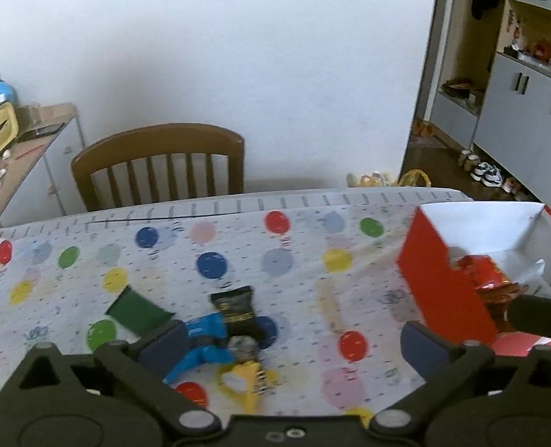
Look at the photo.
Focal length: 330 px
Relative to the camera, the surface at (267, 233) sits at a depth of 51 centimeters.
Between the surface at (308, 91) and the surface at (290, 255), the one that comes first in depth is the surface at (290, 255).
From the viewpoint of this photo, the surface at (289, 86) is 110 centimeters away.
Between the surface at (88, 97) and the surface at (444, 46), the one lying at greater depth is the surface at (444, 46).
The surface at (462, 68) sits 249 centimeters from the camera.
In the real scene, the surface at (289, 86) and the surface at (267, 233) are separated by 77 centimeters, point to point.
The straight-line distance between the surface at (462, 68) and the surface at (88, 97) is 298 centimeters.
